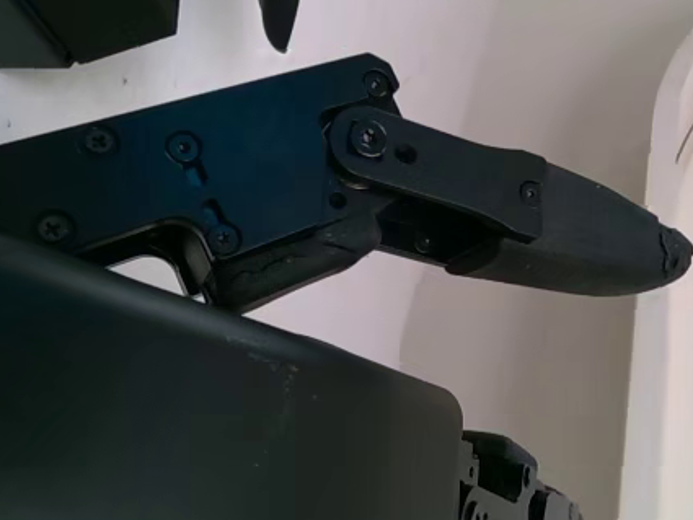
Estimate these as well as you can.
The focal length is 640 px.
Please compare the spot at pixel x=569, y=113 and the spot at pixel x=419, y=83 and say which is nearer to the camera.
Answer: Going with the spot at pixel x=419, y=83.
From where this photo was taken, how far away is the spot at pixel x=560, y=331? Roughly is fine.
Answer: Approximately 91 cm.
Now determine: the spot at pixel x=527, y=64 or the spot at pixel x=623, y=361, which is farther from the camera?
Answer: The spot at pixel x=527, y=64 is deeper.
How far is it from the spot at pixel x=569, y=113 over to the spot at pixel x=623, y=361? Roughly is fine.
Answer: Close to 43 cm.
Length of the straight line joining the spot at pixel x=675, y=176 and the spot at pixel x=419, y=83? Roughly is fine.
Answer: Roughly 36 cm in a straight line.
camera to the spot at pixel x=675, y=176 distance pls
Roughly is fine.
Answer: Approximately 80 cm.
